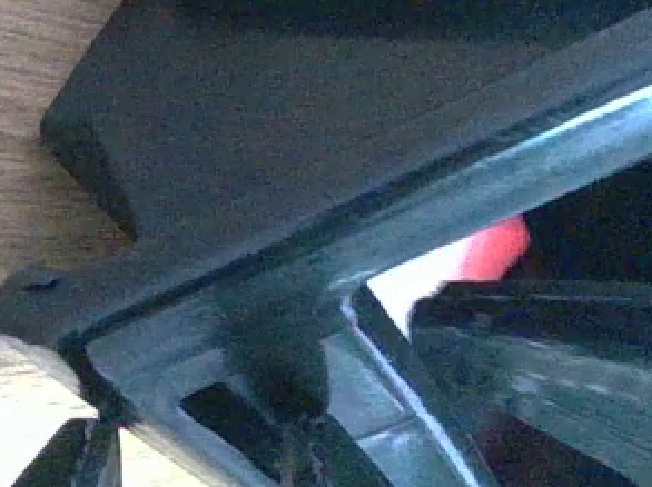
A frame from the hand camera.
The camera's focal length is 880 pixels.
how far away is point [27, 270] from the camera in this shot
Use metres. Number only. 0.086
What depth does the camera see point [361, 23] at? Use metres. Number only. 0.085
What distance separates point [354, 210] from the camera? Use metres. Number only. 0.069
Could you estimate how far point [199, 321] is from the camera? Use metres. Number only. 0.076
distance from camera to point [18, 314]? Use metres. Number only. 0.081
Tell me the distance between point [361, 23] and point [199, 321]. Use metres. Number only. 0.033
